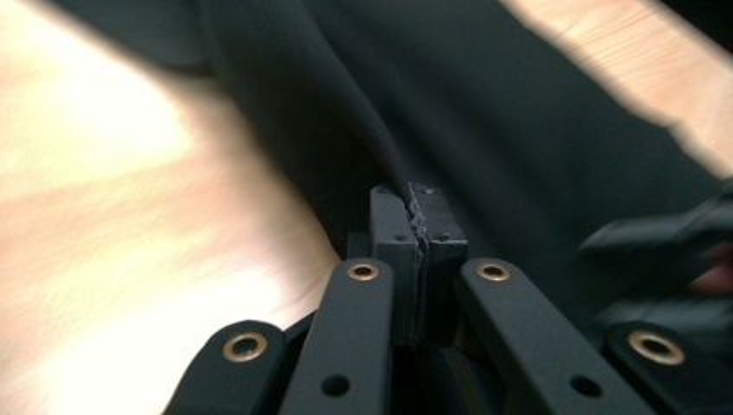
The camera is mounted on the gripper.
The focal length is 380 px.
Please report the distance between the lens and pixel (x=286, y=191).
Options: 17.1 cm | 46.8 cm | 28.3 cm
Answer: 17.1 cm
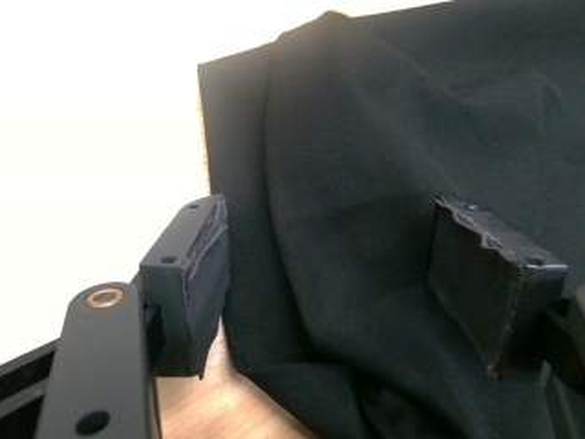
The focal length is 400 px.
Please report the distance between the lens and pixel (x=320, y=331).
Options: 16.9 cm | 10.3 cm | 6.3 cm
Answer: 10.3 cm
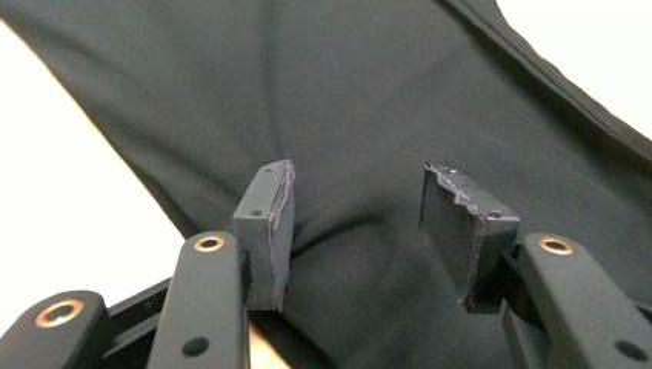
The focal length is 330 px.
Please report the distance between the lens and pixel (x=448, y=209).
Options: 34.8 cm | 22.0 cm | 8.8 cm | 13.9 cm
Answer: 8.8 cm
